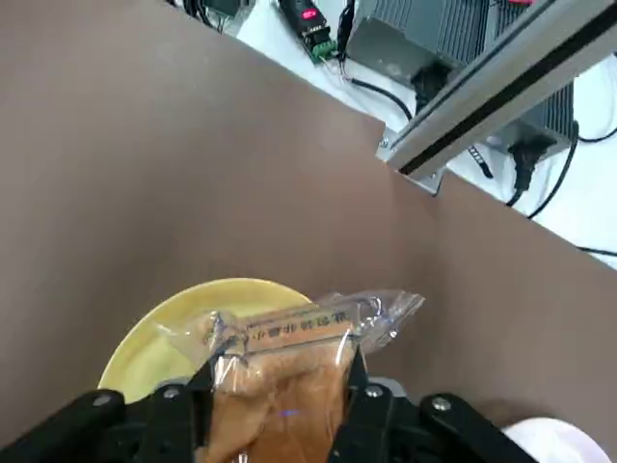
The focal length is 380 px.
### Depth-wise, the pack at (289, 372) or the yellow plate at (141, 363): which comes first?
the pack

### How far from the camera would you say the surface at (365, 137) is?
0.371 m

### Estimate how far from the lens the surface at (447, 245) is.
0.368 m

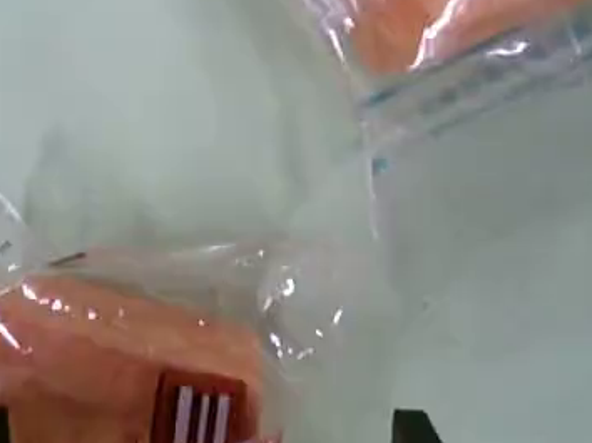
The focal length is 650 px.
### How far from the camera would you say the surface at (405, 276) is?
0.186 m

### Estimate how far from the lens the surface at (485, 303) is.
0.187 m

